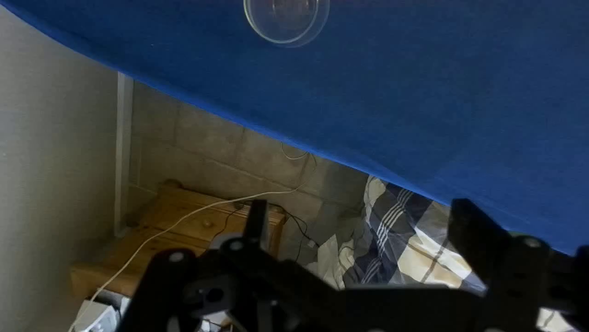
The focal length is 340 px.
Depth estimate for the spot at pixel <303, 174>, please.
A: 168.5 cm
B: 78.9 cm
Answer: A
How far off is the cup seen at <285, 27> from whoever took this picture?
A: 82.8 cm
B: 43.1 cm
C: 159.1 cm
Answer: B
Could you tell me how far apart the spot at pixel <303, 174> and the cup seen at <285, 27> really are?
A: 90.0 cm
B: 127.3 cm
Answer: B
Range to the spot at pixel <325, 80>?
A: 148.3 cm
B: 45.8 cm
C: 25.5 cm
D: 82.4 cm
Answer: B
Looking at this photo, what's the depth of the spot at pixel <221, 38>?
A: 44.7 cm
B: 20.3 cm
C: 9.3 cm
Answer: A
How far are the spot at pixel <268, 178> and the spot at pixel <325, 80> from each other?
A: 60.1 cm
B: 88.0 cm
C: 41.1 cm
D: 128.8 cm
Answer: D
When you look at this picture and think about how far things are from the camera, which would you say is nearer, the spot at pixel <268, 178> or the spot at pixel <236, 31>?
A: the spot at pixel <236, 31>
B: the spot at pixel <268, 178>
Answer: A
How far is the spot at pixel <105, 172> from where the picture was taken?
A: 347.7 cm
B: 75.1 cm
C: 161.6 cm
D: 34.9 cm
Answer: C
